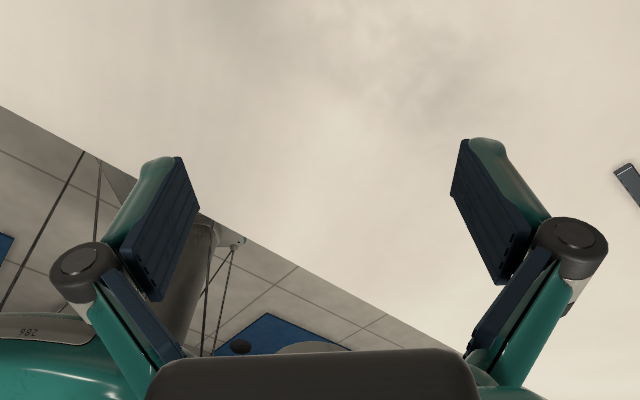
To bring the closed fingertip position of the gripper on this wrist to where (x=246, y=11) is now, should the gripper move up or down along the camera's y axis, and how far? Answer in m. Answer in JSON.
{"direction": "up", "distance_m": 0.139}

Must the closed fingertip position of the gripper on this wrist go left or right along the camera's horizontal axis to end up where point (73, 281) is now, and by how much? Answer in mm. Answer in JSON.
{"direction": "left", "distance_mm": 60}

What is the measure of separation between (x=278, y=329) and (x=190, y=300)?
111.4 cm

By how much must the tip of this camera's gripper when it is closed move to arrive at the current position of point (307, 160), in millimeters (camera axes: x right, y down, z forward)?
(-14, -31, 247)

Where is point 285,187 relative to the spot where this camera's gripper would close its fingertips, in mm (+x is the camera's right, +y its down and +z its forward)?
(-38, -4, 269)

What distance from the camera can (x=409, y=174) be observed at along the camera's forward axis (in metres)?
0.397

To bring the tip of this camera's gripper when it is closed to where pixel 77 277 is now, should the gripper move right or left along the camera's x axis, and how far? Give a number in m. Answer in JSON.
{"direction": "left", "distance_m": 0.059}

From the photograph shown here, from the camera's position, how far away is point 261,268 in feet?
5.476

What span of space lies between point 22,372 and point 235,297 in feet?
4.511

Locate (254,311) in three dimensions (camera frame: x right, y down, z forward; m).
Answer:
(-0.335, 0.570, 1.888)

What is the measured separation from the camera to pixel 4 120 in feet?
3.846

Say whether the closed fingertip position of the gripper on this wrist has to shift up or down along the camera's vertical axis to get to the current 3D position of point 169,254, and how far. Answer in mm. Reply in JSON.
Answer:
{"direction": "down", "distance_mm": 27}

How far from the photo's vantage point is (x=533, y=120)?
1.176 ft

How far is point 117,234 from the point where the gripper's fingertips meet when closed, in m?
0.069

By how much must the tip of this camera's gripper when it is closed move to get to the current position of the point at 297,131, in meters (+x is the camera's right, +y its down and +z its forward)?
(-0.023, -0.057, 0.225)

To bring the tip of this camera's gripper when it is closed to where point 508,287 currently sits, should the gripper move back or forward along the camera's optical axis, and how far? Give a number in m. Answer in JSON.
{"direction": "back", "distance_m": 0.055}

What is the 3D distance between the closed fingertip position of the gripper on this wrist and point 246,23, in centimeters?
21.6

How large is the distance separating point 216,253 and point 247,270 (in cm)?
16.8

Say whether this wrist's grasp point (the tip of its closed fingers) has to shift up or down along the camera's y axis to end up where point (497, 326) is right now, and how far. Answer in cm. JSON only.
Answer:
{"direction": "down", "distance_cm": 3.5}

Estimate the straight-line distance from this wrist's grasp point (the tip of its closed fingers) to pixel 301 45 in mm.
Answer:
210
